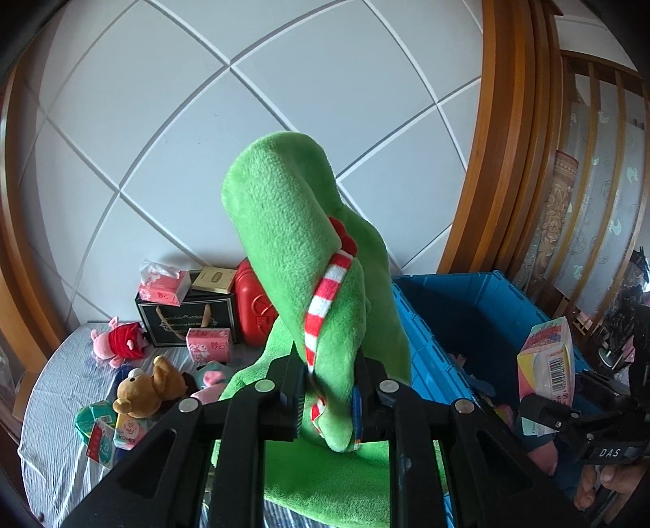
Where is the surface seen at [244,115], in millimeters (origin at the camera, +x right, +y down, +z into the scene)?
(-194, -385, 490)

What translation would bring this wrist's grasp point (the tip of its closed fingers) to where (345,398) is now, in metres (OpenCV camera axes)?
(0.008, 0.012, -0.043)

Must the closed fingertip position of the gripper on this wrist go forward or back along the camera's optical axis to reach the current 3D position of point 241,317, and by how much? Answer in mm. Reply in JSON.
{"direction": "forward", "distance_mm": 485}

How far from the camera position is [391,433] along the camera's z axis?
0.064 metres

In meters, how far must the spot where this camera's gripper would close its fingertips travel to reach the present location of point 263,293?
0.468

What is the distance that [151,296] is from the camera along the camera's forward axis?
501mm

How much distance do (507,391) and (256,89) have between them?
1022 millimetres

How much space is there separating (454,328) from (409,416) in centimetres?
71.6

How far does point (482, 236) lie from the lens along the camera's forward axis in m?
0.771

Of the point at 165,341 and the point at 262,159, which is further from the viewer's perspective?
the point at 165,341

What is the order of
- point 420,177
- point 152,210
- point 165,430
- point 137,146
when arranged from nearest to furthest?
1. point 165,430
2. point 137,146
3. point 152,210
4. point 420,177

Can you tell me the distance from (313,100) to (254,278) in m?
0.471

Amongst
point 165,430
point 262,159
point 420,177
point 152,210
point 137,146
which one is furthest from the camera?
point 420,177

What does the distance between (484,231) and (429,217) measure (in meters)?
0.216

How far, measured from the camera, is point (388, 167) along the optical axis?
670mm

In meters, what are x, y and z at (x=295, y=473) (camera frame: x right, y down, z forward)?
(-0.013, 0.089, 0.086)

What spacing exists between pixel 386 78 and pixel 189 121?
1.731 feet

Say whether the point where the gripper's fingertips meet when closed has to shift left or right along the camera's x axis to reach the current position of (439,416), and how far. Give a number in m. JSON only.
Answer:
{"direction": "right", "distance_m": 0.038}

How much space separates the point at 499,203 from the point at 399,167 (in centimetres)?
38.2

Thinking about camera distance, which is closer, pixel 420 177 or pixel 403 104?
pixel 403 104

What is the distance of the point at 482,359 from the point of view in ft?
2.032

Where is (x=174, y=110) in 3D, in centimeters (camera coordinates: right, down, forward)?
(-36.3, -39.9, 42.1)

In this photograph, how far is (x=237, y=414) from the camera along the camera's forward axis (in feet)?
0.205

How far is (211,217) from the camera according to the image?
0.606m

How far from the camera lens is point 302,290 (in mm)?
87

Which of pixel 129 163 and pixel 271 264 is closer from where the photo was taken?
pixel 271 264

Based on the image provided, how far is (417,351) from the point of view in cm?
36.6
